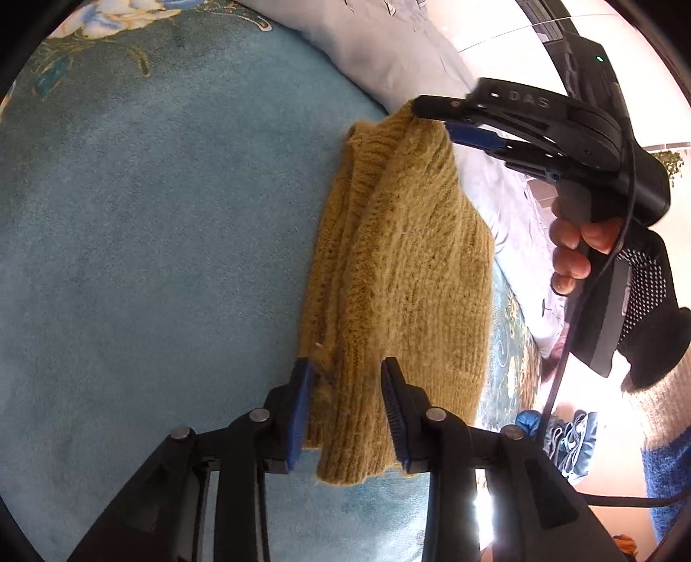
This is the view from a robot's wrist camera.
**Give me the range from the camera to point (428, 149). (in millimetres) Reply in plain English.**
Relative to the camera, point (428, 149) sits at a depth of 159 mm.

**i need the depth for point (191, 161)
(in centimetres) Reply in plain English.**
The z-distance from the camera to point (191, 161) is 13.0 cm.

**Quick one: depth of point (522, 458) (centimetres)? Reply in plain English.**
The depth of point (522, 458) is 5.3 cm.

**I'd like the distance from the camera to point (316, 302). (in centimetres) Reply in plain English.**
Measured from the camera, point (316, 302) is 17.1 cm away.

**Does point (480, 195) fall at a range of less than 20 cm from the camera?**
No

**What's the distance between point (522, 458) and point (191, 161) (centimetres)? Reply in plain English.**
distance from point (522, 458) to point (191, 161) is roughly 21.0 cm

